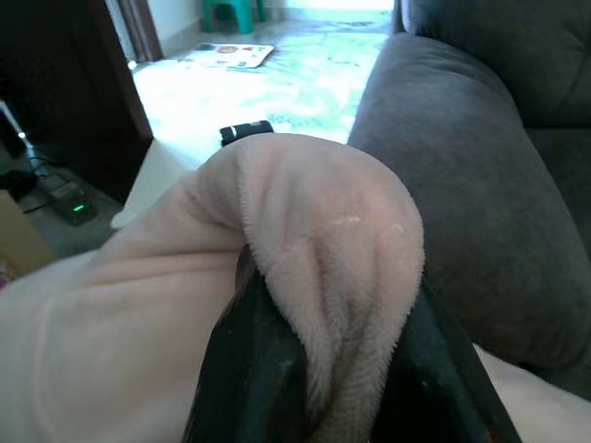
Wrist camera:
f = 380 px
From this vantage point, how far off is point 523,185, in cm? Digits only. 37.8
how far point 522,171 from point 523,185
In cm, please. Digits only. 3.1
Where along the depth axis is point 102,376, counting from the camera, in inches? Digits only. 4.2
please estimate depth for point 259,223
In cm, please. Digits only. 6.8
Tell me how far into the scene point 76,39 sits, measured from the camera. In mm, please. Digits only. 829
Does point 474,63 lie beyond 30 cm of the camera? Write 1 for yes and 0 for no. 1
